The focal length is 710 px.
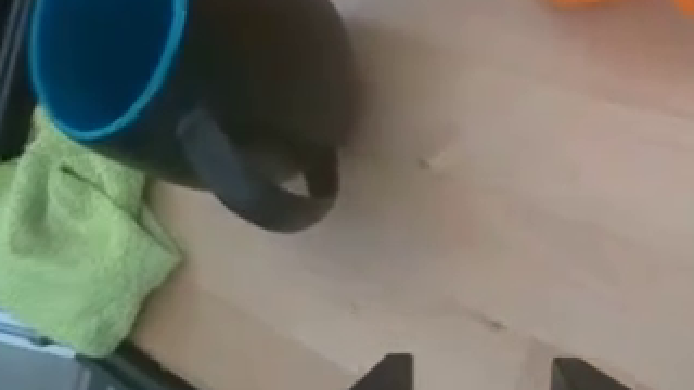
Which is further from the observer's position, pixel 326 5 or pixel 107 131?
pixel 326 5

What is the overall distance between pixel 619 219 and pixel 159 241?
0.24 m

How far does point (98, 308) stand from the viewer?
14.97 inches

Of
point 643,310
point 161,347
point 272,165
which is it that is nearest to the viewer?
point 643,310

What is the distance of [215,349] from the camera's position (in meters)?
0.37

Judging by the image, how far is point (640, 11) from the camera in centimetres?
25.7

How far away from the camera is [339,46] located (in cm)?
30.2

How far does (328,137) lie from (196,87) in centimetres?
7.1

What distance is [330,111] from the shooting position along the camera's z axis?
0.30 m

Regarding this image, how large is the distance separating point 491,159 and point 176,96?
0.12 meters

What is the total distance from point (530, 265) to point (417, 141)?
0.247 ft

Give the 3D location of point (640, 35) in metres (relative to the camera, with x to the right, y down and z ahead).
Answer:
(0.108, -0.059, 0.256)

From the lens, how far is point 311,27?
0.29 metres

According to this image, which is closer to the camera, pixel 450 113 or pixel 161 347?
pixel 450 113

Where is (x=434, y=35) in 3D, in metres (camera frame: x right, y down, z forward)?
(0.039, -0.068, 0.310)

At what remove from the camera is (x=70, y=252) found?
15.22 inches

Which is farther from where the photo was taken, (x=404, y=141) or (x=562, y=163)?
(x=404, y=141)

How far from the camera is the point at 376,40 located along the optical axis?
1.080 ft

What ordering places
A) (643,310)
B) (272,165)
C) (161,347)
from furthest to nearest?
(161,347) → (272,165) → (643,310)

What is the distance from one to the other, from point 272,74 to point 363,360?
0.424 ft

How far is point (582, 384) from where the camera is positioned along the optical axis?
0.09 m

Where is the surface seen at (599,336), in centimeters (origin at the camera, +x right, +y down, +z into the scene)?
(9.3, 5.2, 24.9)

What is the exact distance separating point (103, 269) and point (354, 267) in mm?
140
